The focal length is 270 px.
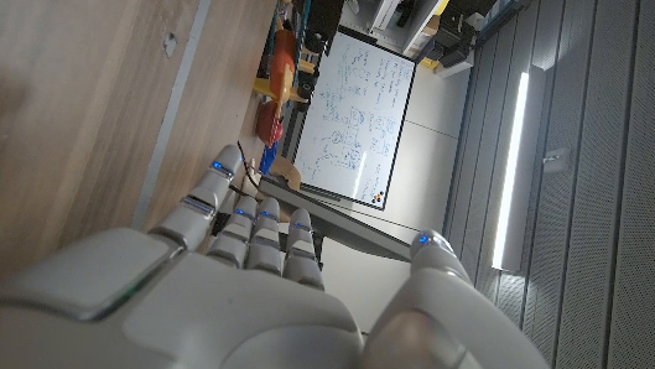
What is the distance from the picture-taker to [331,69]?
216.5 cm

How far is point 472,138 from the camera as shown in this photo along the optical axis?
7.717 ft

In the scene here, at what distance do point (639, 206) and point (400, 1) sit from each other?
1.896 metres

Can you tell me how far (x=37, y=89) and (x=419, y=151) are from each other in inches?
98.41

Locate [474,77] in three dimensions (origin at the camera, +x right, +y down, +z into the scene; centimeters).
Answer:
(132.1, -88.0, 256.9)

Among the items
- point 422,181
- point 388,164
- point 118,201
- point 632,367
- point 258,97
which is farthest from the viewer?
point 422,181

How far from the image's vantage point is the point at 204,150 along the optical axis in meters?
0.329

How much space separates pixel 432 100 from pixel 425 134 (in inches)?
11.62

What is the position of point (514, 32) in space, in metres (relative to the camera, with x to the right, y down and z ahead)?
(1.467, -1.093, 2.277)

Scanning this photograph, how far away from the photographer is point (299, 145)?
205.2 centimetres

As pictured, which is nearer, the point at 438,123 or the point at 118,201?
the point at 118,201

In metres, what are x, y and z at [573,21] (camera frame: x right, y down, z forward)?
(1.506, -0.913, 1.787)

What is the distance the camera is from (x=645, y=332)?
105.2cm

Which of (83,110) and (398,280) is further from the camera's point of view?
(398,280)

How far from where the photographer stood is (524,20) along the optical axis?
2.217 meters

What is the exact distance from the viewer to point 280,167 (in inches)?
75.60

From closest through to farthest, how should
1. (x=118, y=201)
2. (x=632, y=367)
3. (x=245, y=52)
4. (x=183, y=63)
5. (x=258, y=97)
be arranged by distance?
(x=118, y=201), (x=183, y=63), (x=245, y=52), (x=258, y=97), (x=632, y=367)

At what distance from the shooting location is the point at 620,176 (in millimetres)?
1295

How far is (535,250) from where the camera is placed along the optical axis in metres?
1.564

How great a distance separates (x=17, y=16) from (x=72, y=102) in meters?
0.037

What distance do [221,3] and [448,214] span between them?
7.849ft

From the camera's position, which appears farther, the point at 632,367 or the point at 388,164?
the point at 388,164

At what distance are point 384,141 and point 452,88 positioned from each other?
929 mm
